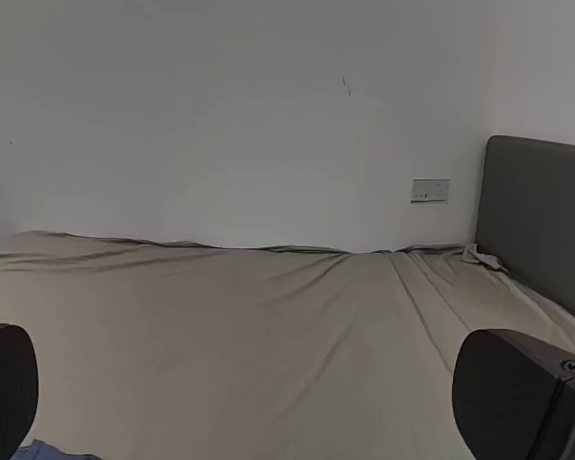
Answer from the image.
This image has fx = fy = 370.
Find the distance between pixel (90, 352) and the camera.
30.1 inches
Of pixel (454, 75) and pixel (350, 447), which sits deeper in the scene?
pixel (454, 75)
Between pixel (188, 409) and pixel (388, 133), what's closest to the camera?
pixel (188, 409)
Is pixel (440, 263) nearer than 80 inches to the camera or not?
yes
Give me the range from the camera to pixel (533, 35).
43.2 inches
